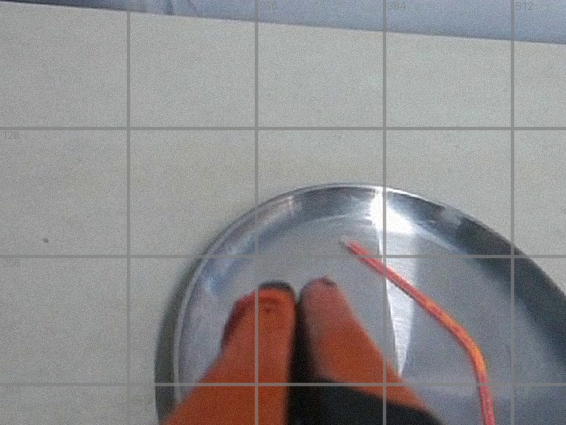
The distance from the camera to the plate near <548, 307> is 45.5 centimeters.
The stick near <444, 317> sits 44.1 centimeters from the camera.
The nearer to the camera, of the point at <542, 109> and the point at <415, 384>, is the point at <415, 384>.
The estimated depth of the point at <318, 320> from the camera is 10.1 centimeters.
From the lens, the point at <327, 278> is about 43.6 centimeters away.
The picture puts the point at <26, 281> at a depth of 39.1 centimeters.
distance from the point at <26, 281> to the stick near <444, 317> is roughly 24.5 centimeters
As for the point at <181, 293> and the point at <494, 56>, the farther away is the point at <494, 56>.
